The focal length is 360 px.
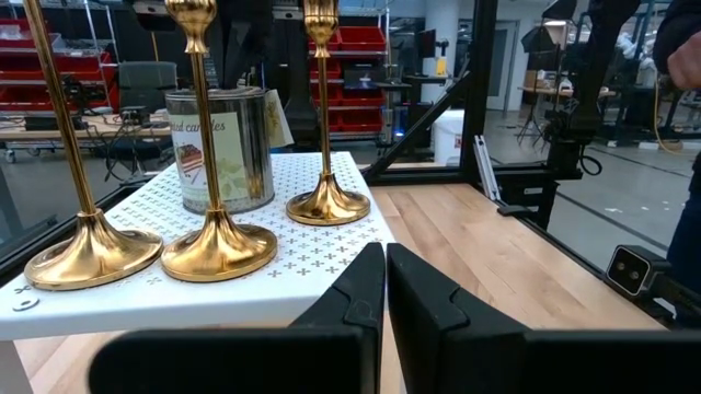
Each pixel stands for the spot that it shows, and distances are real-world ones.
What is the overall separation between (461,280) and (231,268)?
1.050 feet

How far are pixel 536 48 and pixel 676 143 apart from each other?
2.08 m

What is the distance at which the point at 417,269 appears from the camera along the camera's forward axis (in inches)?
3.29

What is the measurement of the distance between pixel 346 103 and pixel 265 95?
3.53 m

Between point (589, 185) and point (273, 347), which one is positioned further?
point (589, 185)

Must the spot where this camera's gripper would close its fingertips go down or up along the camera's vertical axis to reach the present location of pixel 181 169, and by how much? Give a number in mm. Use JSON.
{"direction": "up", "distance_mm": 45}

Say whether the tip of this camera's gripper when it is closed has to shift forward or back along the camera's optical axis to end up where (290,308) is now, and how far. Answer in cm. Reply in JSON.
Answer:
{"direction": "forward", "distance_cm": 6.8}

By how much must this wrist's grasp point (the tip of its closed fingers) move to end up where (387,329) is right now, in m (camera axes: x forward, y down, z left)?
(0.240, 0.109, -0.023)

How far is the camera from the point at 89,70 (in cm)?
366.6

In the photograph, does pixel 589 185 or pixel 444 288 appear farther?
pixel 589 185

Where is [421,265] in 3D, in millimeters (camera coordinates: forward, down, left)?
(86, 16, -17)

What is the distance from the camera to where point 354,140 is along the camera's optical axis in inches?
157.35

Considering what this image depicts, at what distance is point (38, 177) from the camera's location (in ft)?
11.57

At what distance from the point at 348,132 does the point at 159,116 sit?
6.963 ft

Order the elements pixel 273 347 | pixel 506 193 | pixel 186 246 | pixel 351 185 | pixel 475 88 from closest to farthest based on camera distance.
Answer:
pixel 273 347
pixel 186 246
pixel 351 185
pixel 475 88
pixel 506 193

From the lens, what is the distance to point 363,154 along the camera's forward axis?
3491mm

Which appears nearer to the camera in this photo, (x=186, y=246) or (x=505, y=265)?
(x=186, y=246)

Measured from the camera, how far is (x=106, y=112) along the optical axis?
2594 mm

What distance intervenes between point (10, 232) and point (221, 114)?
306.1 cm

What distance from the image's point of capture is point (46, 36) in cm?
17.0

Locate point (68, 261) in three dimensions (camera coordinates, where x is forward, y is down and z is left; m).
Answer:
(0.188, 0.032, 0.153)

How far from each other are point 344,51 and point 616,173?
308.6 centimetres

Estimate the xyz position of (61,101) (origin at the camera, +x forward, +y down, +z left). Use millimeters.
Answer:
(178, -51, 148)

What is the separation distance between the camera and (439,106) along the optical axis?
2.395 ft

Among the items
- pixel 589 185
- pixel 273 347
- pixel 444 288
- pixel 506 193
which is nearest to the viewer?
pixel 273 347

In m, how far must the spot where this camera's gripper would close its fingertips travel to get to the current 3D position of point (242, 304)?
0.10

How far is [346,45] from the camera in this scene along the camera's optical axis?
3545 mm
